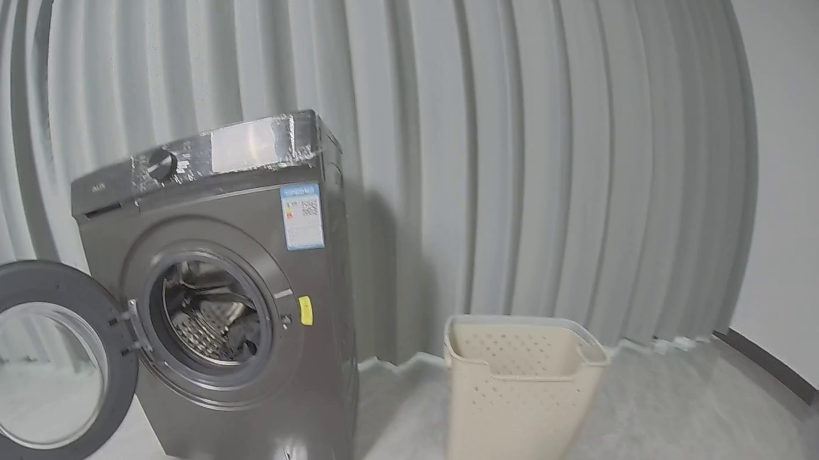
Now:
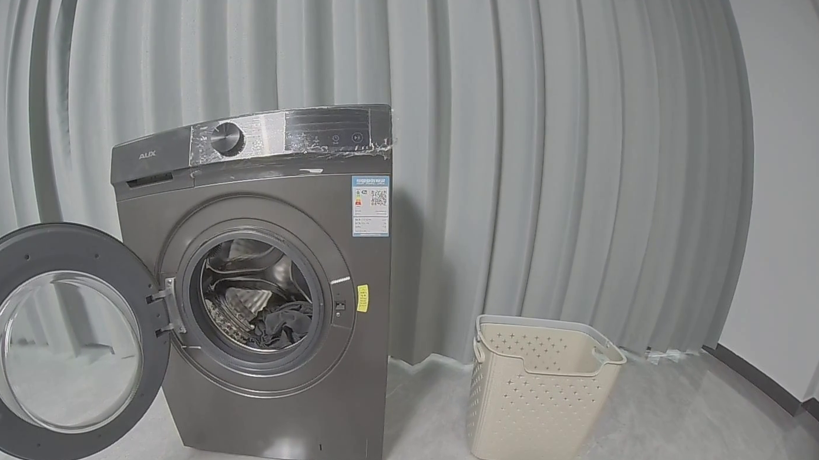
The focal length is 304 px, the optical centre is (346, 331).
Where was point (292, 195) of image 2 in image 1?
[228, 213]
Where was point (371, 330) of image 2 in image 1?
[318, 342]
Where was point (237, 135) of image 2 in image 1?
[170, 163]
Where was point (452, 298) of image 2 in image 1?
[434, 298]
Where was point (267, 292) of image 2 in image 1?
[239, 304]
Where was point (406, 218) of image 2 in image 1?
[379, 220]
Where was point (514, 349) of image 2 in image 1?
[492, 350]
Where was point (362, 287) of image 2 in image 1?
[304, 299]
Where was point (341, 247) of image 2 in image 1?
[279, 262]
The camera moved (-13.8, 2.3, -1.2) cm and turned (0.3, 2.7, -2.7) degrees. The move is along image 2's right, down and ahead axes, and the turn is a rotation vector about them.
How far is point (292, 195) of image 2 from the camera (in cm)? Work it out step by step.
In image 1: (228, 213)
Lens distortion: too large to triangulate
Depth by eye ≈ 53.3 cm
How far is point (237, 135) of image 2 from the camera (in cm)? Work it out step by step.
In image 1: (170, 163)
Lens distortion: too large to triangulate
Depth by eye ≈ 47.5 cm
